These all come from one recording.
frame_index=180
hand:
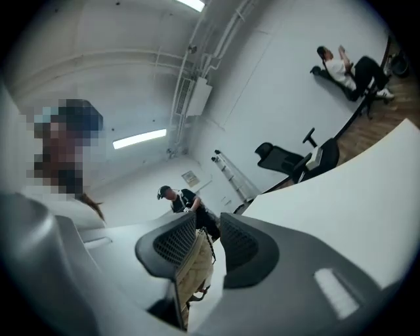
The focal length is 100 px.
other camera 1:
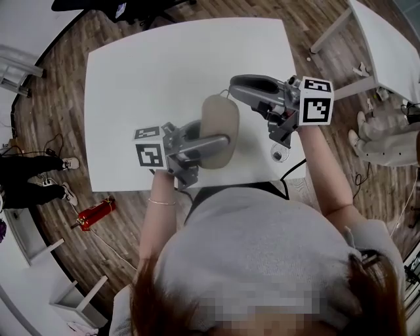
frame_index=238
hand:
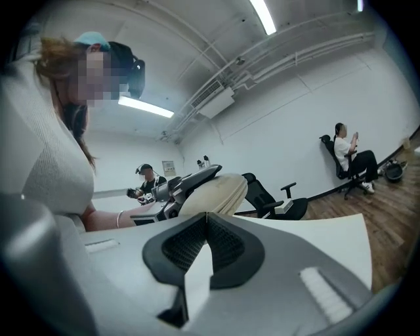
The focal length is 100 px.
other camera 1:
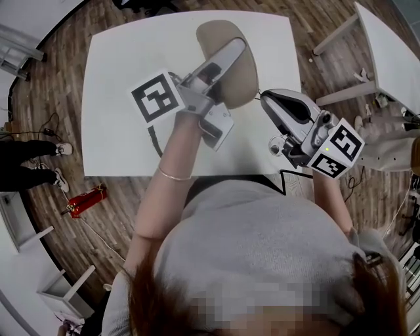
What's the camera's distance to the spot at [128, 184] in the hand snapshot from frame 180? 7.7 feet
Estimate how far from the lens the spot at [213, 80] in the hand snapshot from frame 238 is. 5.8 feet
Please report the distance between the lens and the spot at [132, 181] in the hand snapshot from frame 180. 8.1 feet
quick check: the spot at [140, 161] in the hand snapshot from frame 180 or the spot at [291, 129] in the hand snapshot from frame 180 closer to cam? the spot at [291, 129] in the hand snapshot from frame 180
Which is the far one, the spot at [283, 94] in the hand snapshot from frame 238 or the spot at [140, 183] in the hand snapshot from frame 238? the spot at [140, 183] in the hand snapshot from frame 238
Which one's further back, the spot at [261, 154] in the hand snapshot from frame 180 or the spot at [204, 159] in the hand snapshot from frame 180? the spot at [204, 159] in the hand snapshot from frame 180
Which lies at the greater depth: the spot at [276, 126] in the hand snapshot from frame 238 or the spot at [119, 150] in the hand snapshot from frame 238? the spot at [119, 150] in the hand snapshot from frame 238
